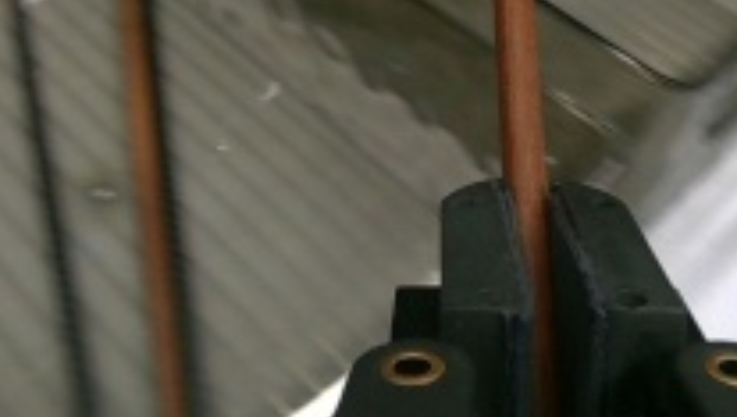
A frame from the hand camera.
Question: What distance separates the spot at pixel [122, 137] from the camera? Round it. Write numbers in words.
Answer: twenty-seven centimetres

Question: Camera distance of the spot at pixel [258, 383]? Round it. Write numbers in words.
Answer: twenty-two centimetres

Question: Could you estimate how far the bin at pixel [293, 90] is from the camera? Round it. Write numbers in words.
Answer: twenty-nine centimetres

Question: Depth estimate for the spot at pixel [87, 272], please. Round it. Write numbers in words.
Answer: twenty-four centimetres

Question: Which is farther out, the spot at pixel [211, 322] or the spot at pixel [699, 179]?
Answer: the spot at pixel [699, 179]

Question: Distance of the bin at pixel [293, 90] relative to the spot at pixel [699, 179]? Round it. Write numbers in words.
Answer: fifteen centimetres

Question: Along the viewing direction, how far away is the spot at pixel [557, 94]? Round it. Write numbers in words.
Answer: twenty-two centimetres

